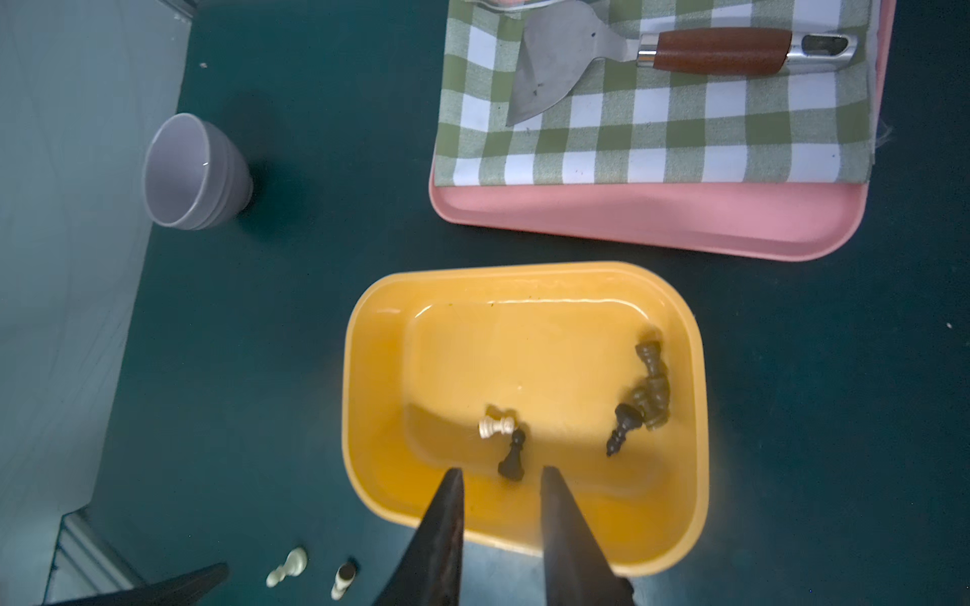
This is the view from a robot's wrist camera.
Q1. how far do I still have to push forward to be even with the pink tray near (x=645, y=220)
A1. Approximately 0.189 m.

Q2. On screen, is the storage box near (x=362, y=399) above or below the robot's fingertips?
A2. In the shot, the storage box near (x=362, y=399) is above the robot's fingertips.

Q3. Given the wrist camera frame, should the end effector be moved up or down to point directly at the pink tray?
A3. Up, toward the pink tray.

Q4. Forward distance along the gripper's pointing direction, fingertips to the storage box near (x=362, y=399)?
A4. Approximately 0.147 m.

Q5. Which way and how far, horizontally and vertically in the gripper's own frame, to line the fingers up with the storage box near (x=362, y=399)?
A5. Go 0.105 m to the left and 0.103 m down.

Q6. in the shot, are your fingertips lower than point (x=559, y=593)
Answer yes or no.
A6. No.

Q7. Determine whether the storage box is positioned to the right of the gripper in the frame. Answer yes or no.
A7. No

